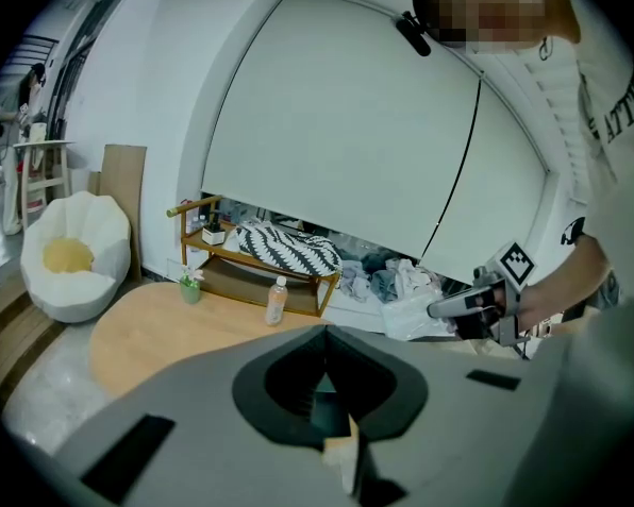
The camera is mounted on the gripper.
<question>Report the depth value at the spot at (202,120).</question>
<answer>Somewhere near 67.6cm.</answer>
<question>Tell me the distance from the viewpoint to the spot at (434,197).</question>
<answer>About 98.1cm.</answer>
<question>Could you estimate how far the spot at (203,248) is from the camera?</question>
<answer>Around 57.2cm.</answer>
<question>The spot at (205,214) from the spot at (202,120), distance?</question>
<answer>The distance is about 67.3cm.</answer>
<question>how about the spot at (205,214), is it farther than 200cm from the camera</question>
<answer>no</answer>
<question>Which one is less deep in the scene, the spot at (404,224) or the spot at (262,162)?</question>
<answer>The closer one is the spot at (262,162).</answer>
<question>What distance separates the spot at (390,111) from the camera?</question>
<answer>That's 75.4cm.</answer>
